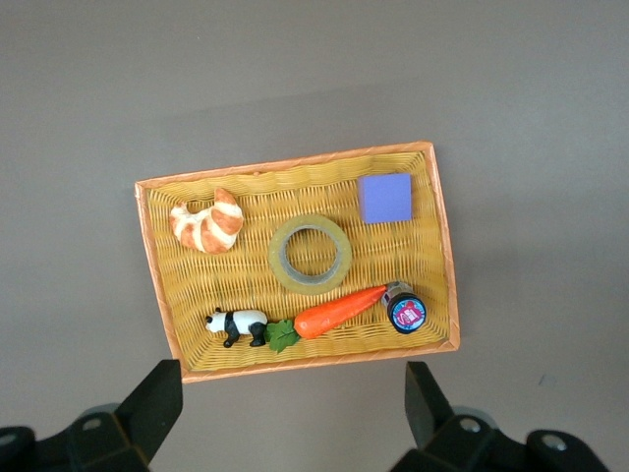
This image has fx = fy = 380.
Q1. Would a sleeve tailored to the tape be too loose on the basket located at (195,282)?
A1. No.

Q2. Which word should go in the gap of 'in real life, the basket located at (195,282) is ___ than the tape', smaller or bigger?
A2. Bigger.

